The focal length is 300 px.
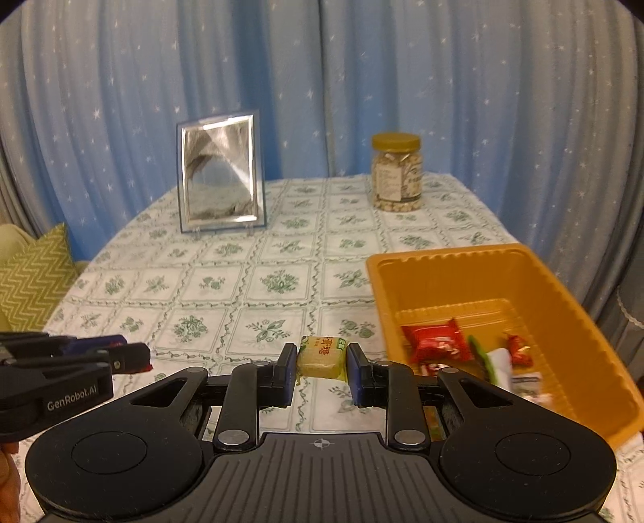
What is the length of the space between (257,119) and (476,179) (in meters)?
0.693

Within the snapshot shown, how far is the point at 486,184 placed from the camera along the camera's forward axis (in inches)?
32.28

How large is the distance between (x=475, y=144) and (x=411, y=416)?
922 mm

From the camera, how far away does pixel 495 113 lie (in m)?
0.678

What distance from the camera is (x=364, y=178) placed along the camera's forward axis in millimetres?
723

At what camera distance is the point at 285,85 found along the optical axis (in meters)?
0.620

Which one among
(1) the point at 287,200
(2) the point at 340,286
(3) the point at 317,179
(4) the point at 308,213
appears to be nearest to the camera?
(2) the point at 340,286

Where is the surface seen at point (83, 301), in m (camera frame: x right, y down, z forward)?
(-0.413, 0.040, 0.405)

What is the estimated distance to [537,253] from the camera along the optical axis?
967 millimetres

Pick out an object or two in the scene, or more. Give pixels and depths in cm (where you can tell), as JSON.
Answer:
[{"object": "orange tray", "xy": [443, 262], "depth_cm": 32.0}, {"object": "yellow wrapped candy", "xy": [321, 358], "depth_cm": 13.3}, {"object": "green zigzag cushion", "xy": [34, 278]}, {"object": "red packet", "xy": [437, 344], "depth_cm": 26.0}]

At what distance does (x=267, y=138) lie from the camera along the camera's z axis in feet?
2.427

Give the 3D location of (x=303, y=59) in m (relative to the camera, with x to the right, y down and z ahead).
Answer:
(-0.042, -0.519, 0.578)

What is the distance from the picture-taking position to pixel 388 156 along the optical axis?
0.499 metres

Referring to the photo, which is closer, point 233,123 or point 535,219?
point 233,123

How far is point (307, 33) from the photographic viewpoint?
0.536 m

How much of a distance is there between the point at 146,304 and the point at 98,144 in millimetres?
729

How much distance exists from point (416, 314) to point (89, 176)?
1.187m

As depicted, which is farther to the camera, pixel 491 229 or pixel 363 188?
pixel 363 188
